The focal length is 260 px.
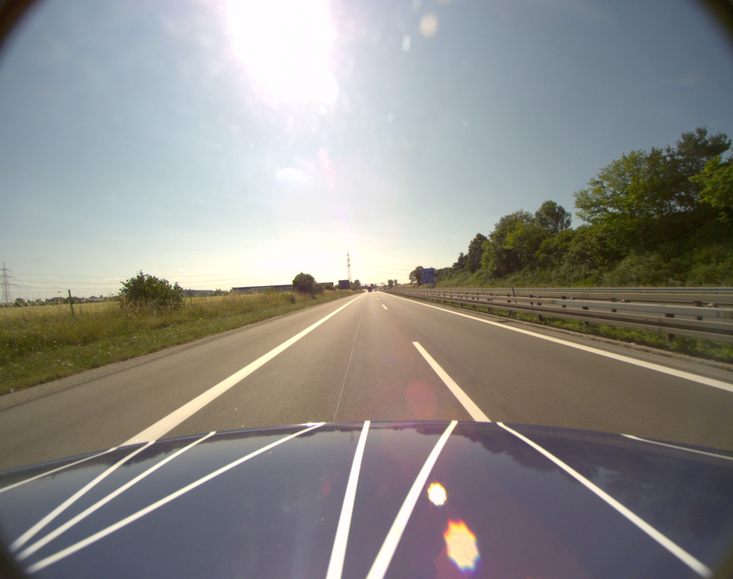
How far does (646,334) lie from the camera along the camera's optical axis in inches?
213

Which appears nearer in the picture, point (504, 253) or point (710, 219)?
point (710, 219)

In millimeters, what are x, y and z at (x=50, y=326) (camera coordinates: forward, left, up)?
(7745, 9562, -1014)

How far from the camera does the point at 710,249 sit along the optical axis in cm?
1896

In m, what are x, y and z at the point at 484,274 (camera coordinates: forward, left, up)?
(58.89, -26.62, 4.09)

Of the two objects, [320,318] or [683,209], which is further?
[683,209]

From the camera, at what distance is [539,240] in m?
43.1

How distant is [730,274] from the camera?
677 inches

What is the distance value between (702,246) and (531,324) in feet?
72.6

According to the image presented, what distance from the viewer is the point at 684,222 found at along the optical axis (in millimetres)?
21509

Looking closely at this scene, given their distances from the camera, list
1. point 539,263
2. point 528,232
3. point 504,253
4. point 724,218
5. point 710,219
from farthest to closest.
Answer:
point 504,253 → point 528,232 → point 539,263 → point 710,219 → point 724,218

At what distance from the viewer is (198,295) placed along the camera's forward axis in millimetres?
15995

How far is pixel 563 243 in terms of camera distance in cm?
3379

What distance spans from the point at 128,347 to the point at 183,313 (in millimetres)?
3626

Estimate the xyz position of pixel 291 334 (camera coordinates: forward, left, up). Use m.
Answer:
(9.95, 2.95, -1.61)

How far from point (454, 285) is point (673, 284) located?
50848 millimetres

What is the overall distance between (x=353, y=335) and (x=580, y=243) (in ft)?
117

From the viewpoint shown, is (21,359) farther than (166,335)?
No

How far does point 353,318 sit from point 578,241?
33727 mm

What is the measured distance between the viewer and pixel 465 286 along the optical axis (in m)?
63.2

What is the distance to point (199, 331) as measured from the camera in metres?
11.6

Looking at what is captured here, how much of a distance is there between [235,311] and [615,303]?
18534mm

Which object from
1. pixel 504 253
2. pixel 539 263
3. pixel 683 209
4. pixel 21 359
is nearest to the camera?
pixel 21 359
